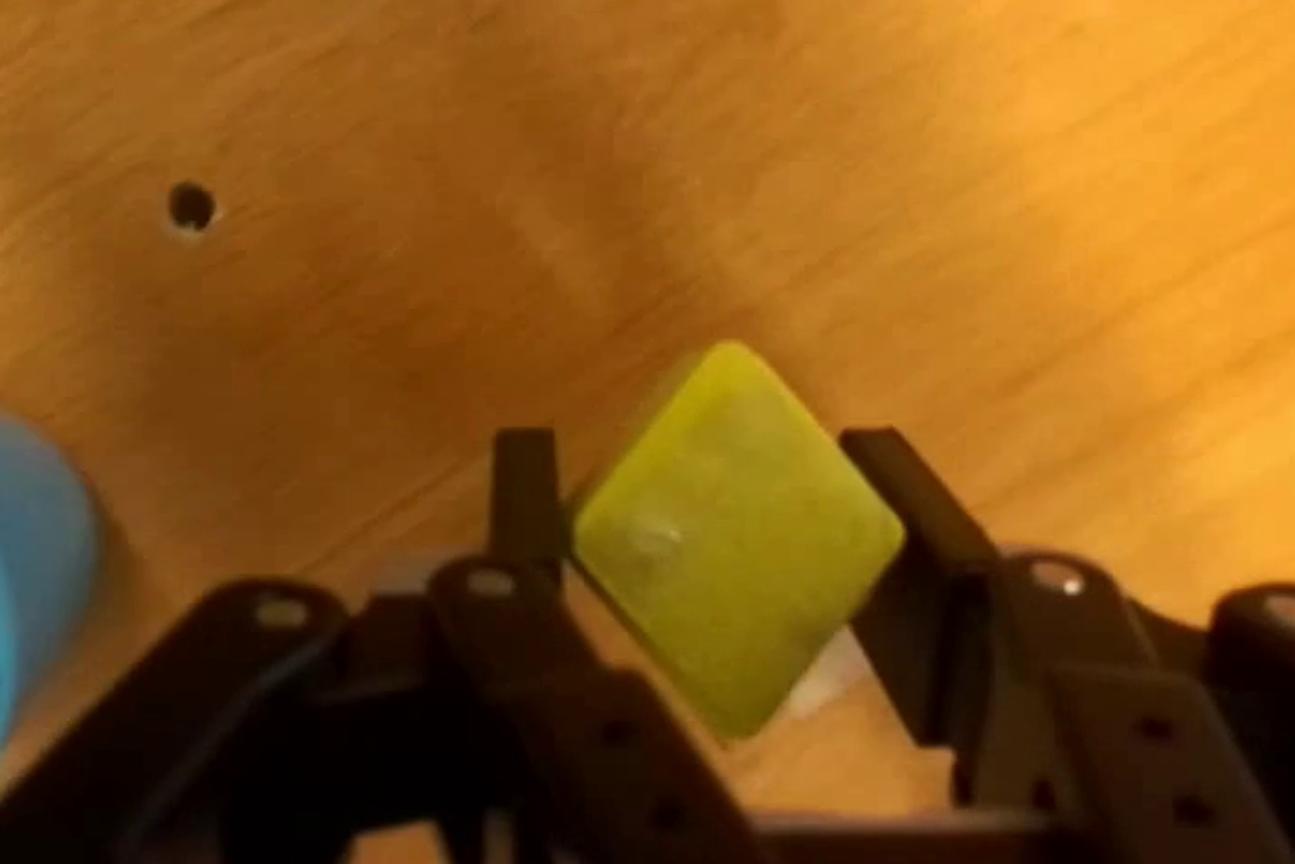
The yellow-green block has a width of 3.1cm.
The camera is separated from the yellow-green block by 15.1cm.
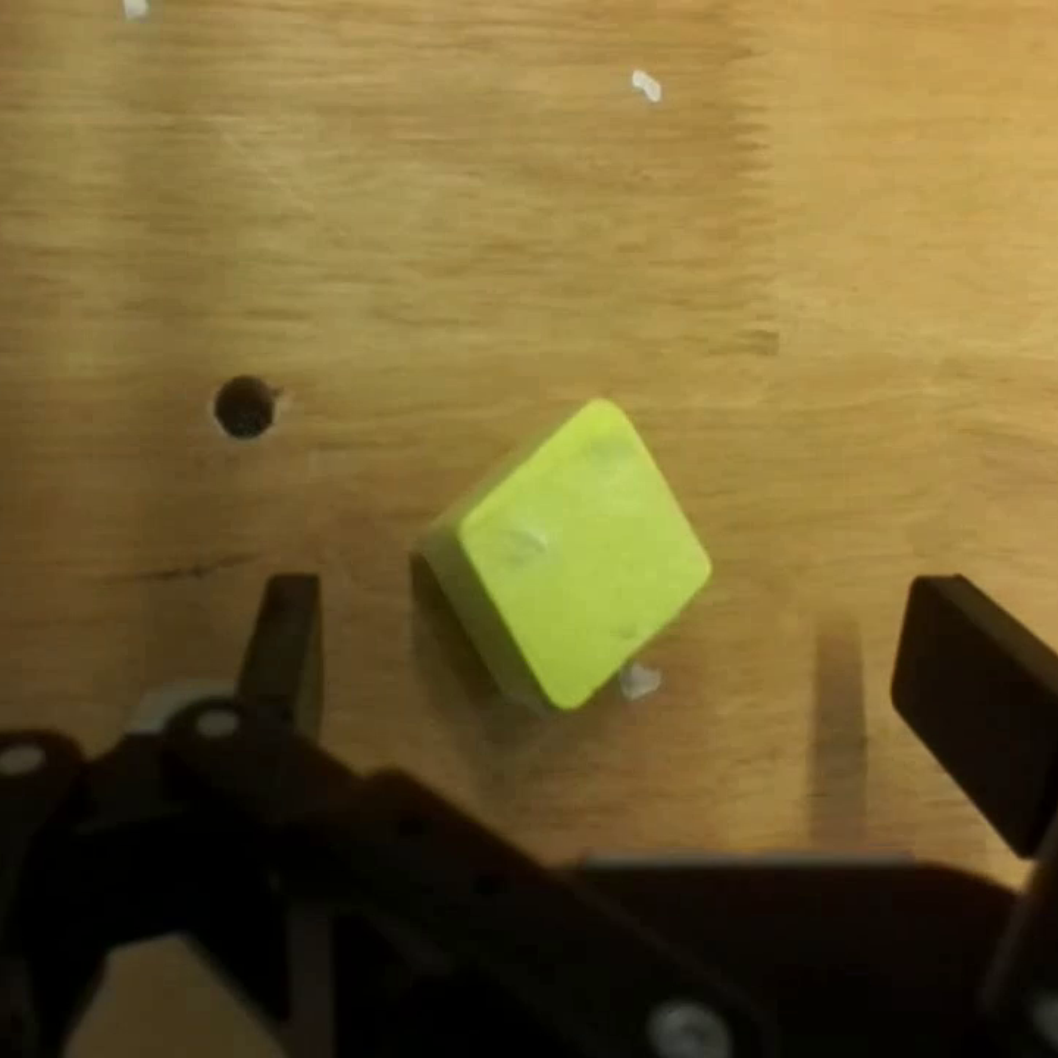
The camera is separated from the yellow-green block by 15.2cm.
